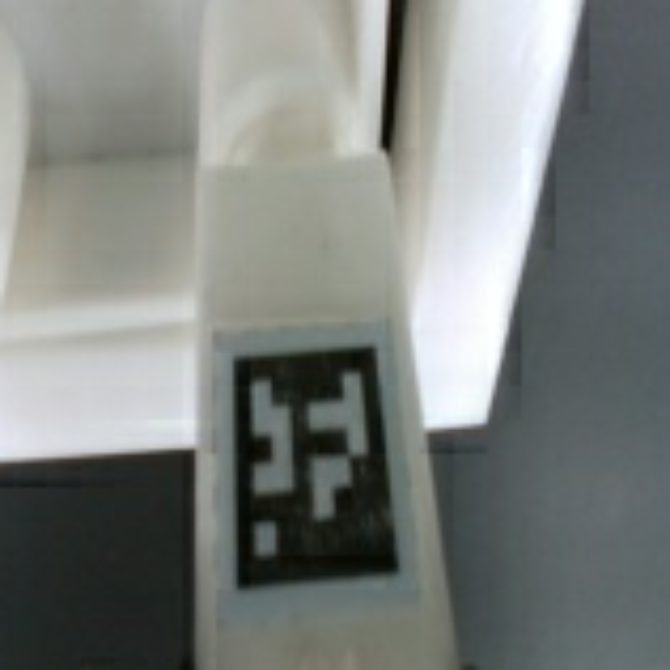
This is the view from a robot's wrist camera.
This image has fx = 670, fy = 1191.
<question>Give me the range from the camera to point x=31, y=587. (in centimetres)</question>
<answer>roughly 21.9 cm</answer>
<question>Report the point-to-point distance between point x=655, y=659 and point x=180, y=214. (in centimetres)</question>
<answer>roughly 24.0 cm</answer>
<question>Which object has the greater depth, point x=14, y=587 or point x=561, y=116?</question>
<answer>point x=14, y=587</answer>
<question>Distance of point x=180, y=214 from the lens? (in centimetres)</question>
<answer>roughly 14.4 cm</answer>
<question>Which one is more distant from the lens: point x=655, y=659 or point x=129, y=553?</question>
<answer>point x=655, y=659</answer>
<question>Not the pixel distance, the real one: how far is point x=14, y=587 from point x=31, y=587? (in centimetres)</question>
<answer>roughly 0.5 cm</answer>
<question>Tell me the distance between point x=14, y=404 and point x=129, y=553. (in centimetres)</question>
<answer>roughly 8.5 cm</answer>
